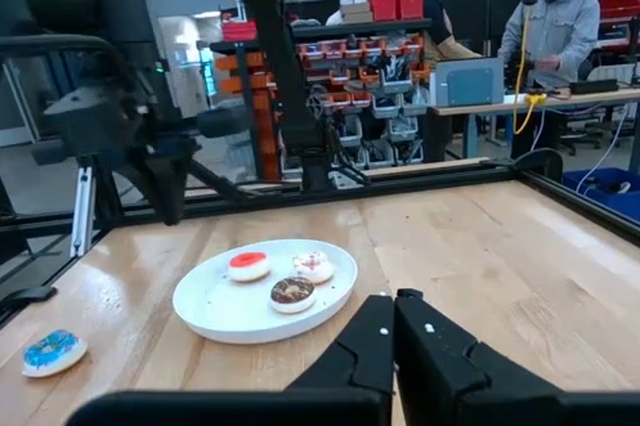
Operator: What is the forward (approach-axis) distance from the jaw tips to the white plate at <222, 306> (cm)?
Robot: About 28.9 cm.
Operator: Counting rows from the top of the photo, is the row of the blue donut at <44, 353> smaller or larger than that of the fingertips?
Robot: Larger.
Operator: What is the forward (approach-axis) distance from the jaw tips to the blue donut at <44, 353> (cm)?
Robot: About 20.9 cm.
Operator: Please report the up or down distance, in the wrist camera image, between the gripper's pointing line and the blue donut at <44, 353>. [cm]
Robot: Down: 17.4 cm.
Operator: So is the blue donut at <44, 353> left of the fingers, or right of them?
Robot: Left.
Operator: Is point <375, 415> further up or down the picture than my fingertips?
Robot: Down.
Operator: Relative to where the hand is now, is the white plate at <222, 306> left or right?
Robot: Left.
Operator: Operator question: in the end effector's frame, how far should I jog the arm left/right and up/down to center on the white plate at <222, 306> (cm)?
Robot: Left: 14.8 cm / down: 17.3 cm.
